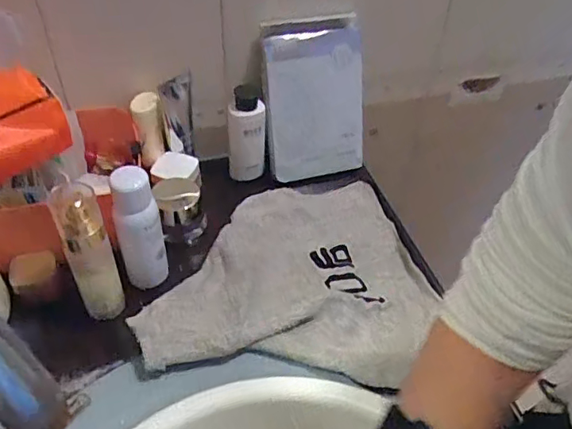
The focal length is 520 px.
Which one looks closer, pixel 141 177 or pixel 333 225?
pixel 141 177

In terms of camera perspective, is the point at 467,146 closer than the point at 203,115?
No

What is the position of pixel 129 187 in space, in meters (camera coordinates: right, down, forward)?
(-0.144, -0.025, 0.481)

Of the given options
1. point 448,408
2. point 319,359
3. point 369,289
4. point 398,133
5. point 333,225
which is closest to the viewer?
point 448,408

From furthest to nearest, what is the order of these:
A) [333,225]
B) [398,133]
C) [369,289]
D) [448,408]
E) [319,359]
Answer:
[398,133], [333,225], [369,289], [319,359], [448,408]

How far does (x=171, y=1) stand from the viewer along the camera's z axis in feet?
1.781

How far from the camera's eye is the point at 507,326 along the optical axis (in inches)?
12.71

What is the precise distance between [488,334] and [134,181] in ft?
1.076

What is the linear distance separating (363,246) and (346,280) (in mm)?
64

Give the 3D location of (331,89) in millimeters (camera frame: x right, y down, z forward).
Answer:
(59, -160, 667)

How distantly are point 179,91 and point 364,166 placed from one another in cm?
26.8

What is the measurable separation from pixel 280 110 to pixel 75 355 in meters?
0.366

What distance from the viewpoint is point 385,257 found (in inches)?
24.08

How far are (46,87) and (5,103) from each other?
0.039 meters

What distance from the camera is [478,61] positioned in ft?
2.515

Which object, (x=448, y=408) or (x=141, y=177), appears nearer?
(x=448, y=408)

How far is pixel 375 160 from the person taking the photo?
812 millimetres

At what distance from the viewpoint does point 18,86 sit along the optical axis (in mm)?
475

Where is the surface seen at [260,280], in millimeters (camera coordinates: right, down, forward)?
(-26, 69, 548)

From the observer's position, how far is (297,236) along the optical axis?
2.029 feet

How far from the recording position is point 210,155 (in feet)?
2.356

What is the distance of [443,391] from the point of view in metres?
0.375

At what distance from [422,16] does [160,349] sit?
51.8cm
